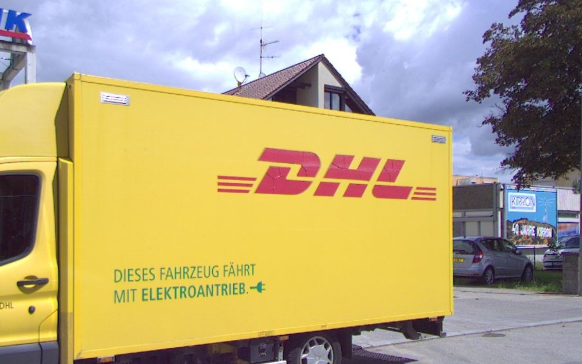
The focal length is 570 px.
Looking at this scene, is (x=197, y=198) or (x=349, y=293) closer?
(x=197, y=198)

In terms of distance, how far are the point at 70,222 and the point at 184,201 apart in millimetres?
1020

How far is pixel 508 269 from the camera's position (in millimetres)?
20853

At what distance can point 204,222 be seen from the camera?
491 cm

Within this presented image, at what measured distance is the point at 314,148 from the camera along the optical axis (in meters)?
5.78

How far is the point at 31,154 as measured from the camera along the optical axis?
13.7ft

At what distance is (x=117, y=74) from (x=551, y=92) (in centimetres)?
1595

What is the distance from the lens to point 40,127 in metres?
4.26

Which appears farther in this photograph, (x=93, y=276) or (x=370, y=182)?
(x=370, y=182)

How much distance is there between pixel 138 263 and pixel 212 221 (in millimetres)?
772

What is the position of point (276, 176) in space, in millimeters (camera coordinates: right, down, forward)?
(-141, -46, 5479)

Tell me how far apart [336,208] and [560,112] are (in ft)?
53.2

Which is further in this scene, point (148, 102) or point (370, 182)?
point (370, 182)

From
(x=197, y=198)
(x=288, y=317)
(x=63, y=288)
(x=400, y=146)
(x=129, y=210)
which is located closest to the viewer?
(x=63, y=288)

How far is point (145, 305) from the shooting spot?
452cm

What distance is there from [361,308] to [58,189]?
11.2 feet

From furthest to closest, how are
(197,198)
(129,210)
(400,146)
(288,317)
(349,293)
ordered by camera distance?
(400,146) > (349,293) > (288,317) > (197,198) > (129,210)

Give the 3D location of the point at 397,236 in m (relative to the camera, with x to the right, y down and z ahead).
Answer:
(1.17, 0.59, 6.50)

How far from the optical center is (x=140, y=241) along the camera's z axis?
4531 millimetres

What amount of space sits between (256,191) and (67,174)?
1789 mm

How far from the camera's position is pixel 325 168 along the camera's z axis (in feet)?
19.3

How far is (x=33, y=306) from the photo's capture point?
13.2 feet

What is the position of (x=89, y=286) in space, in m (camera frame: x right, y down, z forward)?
(-1.57, 0.77, 4.22)
